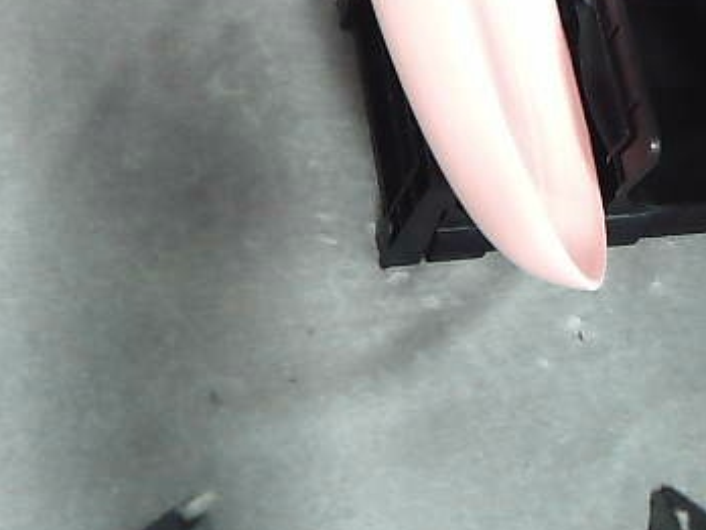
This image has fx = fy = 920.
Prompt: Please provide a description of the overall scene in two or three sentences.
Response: A pale pink, smooth, curved object with a raised rim extends over the edge of a black plastic structure at the upper right. The surface beneath is grey and mottled, with several small marks and shadows. Parts of dark objects, probably the gripper's fingertips, are visible along the bottom edge.

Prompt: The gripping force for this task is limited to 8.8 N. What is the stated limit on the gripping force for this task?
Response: 8.8 N

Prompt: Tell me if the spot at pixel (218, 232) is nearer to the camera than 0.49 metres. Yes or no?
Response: Yes

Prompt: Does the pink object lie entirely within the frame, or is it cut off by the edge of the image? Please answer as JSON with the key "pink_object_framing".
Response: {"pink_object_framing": "cut off by the edge of the image"}

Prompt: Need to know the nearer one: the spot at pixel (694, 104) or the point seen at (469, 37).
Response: The point seen at (469, 37)

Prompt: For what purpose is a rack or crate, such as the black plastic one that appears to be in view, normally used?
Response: It is normally used to hold or organise items.

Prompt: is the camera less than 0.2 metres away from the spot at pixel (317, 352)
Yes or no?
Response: No

